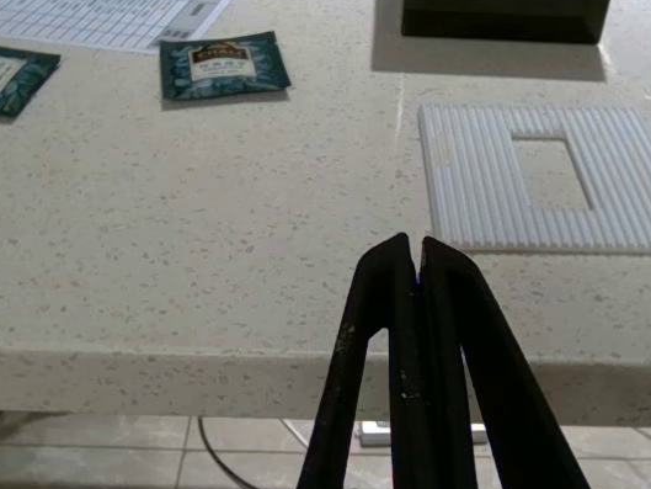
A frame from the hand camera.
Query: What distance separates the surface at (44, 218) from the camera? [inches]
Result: Around 15.2 in
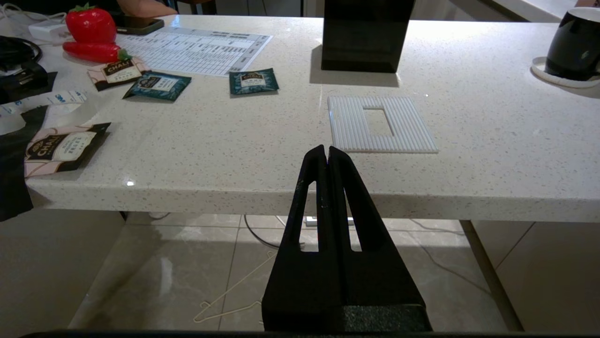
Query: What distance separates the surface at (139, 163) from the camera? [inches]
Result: Around 13.6 in
